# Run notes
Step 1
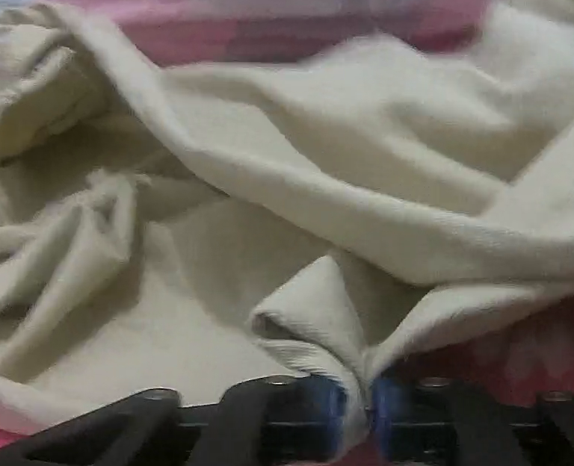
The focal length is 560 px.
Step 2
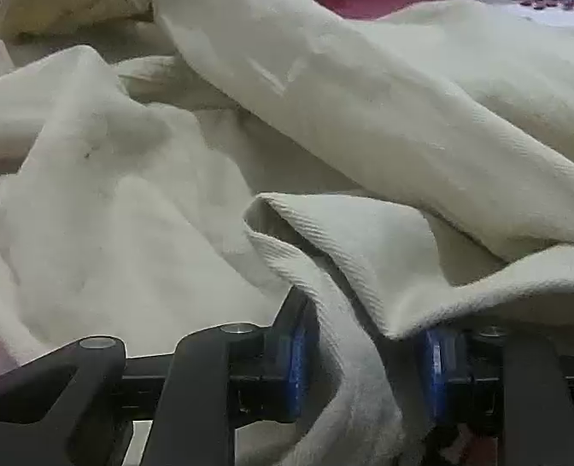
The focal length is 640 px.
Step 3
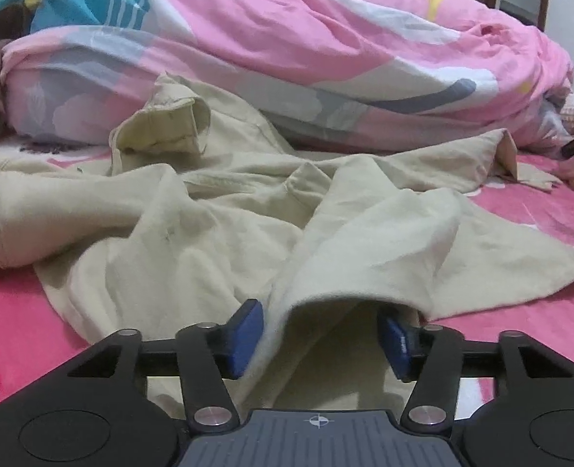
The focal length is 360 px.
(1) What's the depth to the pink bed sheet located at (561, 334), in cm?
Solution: ~20.2 centimeters
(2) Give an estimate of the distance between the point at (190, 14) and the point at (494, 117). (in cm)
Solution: ~56.3 centimeters
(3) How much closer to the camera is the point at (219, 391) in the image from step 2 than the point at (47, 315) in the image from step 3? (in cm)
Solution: 8.8 centimeters
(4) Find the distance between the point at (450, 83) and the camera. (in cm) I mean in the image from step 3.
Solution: ~48.4 centimeters
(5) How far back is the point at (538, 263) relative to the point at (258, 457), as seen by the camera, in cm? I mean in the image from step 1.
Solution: ~4.8 centimeters
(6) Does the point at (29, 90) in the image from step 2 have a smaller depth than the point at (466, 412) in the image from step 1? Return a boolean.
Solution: false
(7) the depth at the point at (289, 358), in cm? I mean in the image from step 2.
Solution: ~10.4 centimeters
